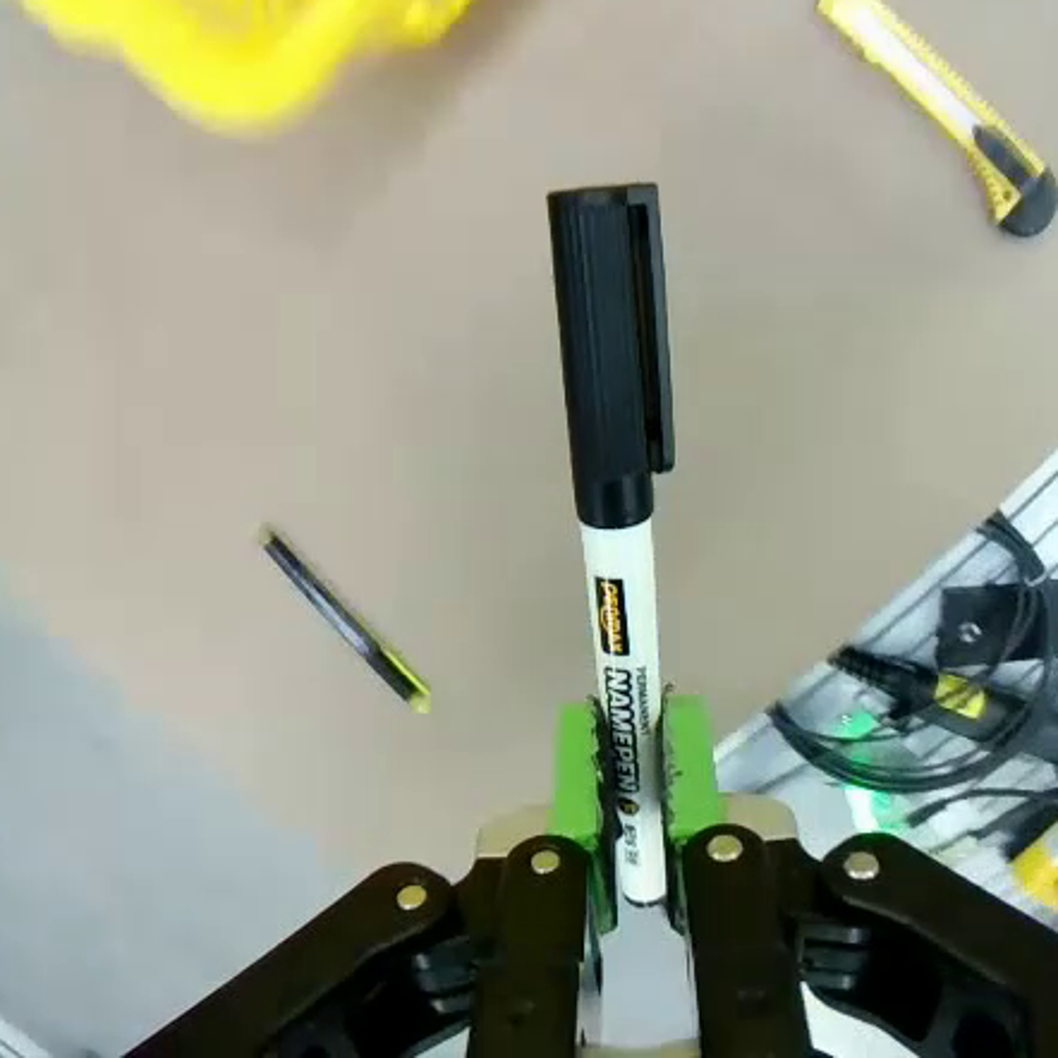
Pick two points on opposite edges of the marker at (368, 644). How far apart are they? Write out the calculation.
Real size ≈ 13.8 cm
Endpoints: (261, 537), (430, 707)
Apparent size = √((430 - 261)² + (707 - 537)²) = 240 px
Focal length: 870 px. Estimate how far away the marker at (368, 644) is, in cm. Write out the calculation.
Depth = focal length × real size / apparent size = 870 × 13.8 / 240 = 50.0 cm
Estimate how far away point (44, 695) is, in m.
1.691
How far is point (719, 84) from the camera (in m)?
0.353
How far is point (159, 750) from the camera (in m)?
1.698
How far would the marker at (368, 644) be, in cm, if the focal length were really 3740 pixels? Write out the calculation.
Depth = focal length × real size / apparent size = 3740 × 13.8 / 240 = 215.1 cm
